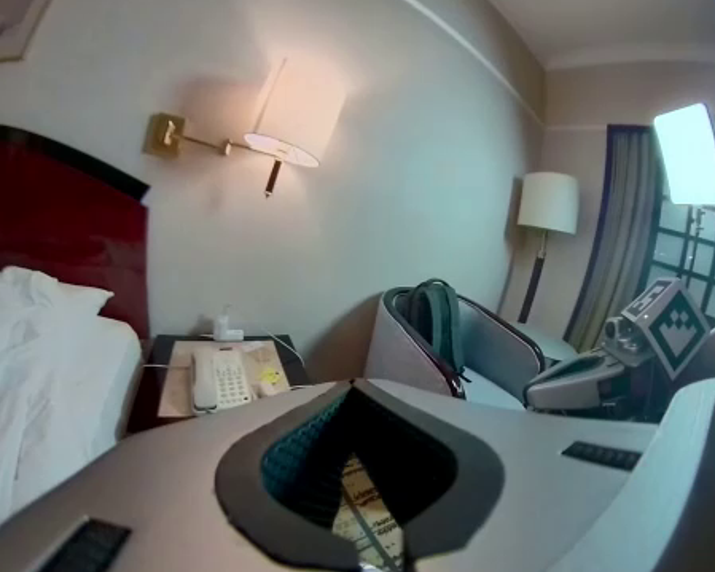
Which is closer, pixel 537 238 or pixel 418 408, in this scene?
pixel 418 408

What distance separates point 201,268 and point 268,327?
13.89 inches

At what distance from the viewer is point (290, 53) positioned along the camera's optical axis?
61.4 centimetres

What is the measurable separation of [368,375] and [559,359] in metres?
1.009

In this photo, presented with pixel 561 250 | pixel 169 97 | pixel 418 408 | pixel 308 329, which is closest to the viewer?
pixel 418 408

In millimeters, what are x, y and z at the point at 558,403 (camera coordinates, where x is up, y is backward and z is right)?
(-120, -189, 194)

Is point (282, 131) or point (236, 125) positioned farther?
point (236, 125)

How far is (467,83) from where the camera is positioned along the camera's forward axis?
103.5 cm

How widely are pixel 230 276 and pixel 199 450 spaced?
869mm

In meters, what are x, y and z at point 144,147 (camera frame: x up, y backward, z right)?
(0.412, -0.521, -0.666)

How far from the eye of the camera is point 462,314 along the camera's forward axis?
133.6 centimetres

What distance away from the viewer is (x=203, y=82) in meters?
0.528

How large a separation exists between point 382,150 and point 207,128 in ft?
2.261

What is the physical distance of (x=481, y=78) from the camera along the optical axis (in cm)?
107.3

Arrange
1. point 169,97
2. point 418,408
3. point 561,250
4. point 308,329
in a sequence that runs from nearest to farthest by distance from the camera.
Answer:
1. point 418,408
2. point 169,97
3. point 308,329
4. point 561,250

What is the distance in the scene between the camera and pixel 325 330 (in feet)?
3.630

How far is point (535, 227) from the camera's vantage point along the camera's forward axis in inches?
54.75

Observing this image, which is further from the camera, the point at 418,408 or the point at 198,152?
the point at 198,152

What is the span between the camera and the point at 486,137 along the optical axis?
4.066ft

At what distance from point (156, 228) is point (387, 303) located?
2.983 ft

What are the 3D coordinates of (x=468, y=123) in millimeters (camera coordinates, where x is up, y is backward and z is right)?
(916, -1132, 651)

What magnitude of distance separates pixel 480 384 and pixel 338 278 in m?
0.865

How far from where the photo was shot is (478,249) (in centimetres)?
152.0
